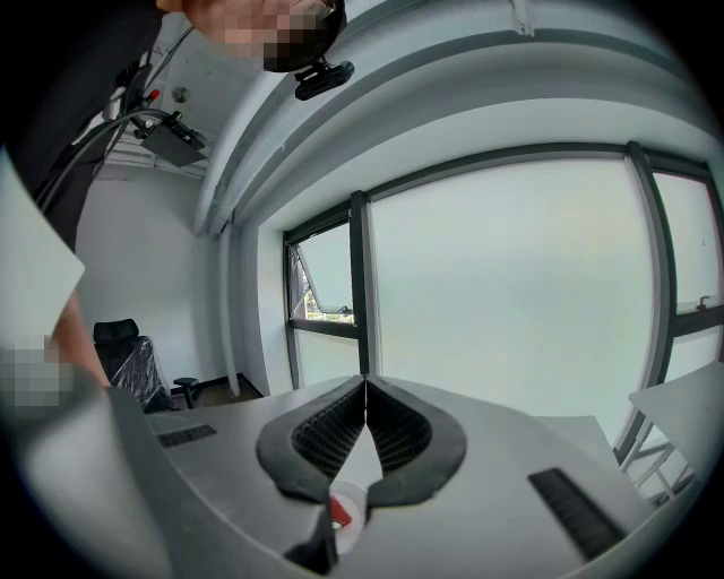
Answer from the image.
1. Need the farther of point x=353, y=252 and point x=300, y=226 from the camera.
Point x=300, y=226
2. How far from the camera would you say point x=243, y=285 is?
Approx. 1.6 m
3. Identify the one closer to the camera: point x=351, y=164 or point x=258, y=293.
Point x=351, y=164
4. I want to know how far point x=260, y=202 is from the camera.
Approx. 1.3 m
